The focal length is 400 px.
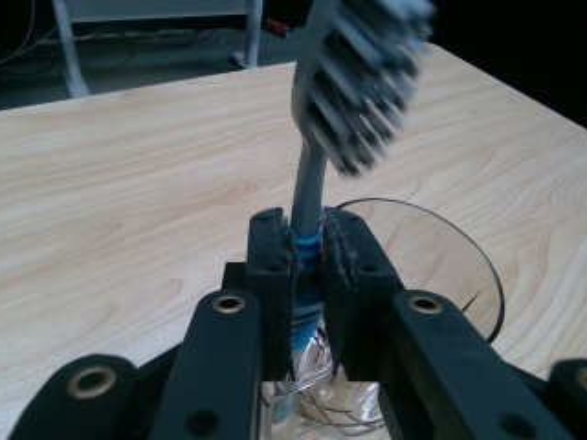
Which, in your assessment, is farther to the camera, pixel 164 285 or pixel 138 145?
pixel 138 145

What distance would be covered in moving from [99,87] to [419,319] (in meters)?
1.818

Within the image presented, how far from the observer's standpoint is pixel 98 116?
0.353m

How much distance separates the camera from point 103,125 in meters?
0.346

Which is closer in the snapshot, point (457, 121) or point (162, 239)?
point (162, 239)

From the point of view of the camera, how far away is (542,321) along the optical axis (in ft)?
0.928

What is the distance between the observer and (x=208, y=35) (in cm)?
209.0

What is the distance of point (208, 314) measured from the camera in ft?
0.225

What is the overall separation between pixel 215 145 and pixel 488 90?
0.383 m

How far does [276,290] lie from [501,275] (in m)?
0.276

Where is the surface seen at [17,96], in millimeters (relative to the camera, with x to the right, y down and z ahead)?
(-1072, -481, 1460)

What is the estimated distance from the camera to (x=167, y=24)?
197.9 centimetres

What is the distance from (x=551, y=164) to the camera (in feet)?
1.414

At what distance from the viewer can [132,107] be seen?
373 millimetres

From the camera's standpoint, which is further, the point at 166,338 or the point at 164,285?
the point at 164,285

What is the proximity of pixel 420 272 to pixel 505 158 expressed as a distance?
285 mm

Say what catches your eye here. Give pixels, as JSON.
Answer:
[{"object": "blue ribbed grip band", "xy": [307, 268]}]

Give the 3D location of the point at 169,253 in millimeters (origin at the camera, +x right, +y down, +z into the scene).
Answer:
(-84, 23, 265)
